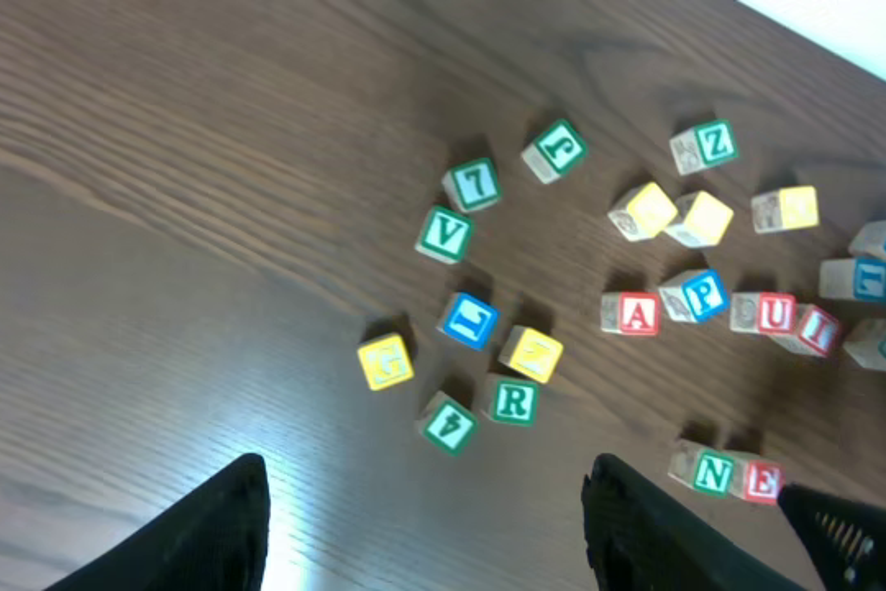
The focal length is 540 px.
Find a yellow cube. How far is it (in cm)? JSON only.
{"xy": [383, 352], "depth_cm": 35.7}
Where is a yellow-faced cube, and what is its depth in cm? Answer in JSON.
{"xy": [698, 229], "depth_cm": 38.6}
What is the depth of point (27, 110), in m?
0.36
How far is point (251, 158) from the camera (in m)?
0.38
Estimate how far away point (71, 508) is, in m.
0.36
